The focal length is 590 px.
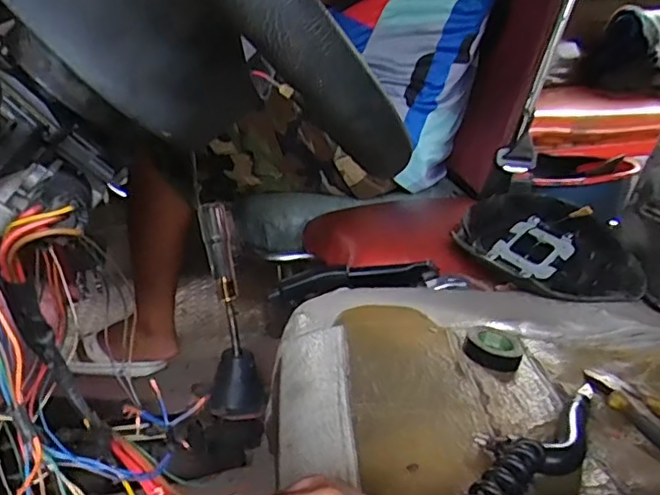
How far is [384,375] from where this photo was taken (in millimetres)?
514

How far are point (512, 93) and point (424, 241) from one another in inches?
14.25

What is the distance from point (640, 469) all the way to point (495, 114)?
0.774 metres

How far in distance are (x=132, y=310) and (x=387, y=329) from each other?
0.702 metres

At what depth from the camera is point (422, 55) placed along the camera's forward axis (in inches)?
40.02

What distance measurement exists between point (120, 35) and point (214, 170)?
30.87 inches

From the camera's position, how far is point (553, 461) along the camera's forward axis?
16.15 inches

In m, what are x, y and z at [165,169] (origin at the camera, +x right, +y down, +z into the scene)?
(-0.301, -0.143, 1.064)

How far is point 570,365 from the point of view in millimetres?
572

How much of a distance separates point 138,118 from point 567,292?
0.560m

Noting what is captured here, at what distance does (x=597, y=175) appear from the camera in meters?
1.170

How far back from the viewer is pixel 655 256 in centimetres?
77.1

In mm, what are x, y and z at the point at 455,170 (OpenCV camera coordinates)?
(256, -158, 1206)

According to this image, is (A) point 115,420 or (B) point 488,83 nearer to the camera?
(A) point 115,420

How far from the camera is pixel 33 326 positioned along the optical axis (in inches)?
15.39

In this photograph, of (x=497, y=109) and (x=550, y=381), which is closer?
(x=550, y=381)

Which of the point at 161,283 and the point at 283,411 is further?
the point at 161,283

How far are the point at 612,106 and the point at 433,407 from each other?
1.558 meters

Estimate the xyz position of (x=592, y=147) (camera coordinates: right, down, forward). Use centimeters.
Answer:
(60.1, -22.8, 136.2)

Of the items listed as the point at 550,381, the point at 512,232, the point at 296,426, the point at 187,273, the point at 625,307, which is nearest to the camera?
the point at 296,426

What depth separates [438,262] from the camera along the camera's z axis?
83.3 centimetres

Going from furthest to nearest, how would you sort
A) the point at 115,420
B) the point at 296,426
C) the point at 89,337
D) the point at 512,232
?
the point at 89,337 → the point at 115,420 → the point at 512,232 → the point at 296,426

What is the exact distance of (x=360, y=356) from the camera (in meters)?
0.542
